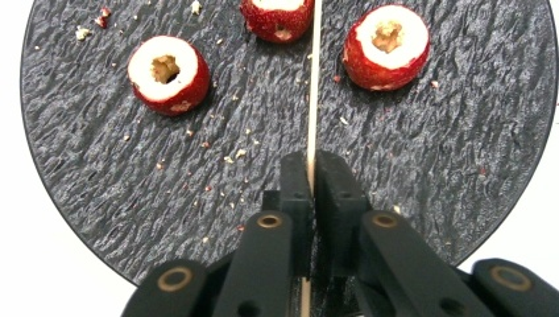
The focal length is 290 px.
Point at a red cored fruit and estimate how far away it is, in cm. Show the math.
Pixel: (168, 66)
Endpoints: (139, 46), (197, 104)
Size in the image = √((197 − 139)² + (104 − 46)²) = 82 px
Physical size ≈ 3.0 cm
Depth = focal length × physical size ÷ size in the image = 290 × 3.0 ÷ 82 = 10.6 cm
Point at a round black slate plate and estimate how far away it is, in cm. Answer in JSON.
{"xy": [441, 147], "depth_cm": 11.0}
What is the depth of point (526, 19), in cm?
10.9
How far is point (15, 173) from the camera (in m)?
0.133
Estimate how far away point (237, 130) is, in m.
0.121
